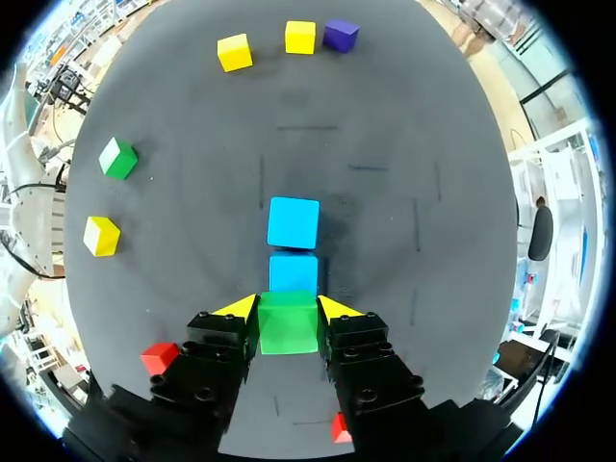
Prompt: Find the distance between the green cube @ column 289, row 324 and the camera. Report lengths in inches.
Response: 3.7 in.

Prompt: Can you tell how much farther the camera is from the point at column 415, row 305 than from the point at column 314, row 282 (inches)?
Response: 1.0 in.

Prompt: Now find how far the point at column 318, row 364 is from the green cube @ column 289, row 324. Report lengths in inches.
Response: 3.5 in.

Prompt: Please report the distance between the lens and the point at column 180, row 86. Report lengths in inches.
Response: 6.3 in.

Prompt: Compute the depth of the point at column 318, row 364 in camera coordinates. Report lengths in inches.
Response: 5.7 in.

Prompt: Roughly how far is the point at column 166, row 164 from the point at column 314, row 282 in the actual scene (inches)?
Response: 6.4 in.

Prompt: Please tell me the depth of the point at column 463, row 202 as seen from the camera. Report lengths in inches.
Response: 5.9 in.

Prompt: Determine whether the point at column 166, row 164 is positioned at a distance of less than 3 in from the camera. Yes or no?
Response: No.

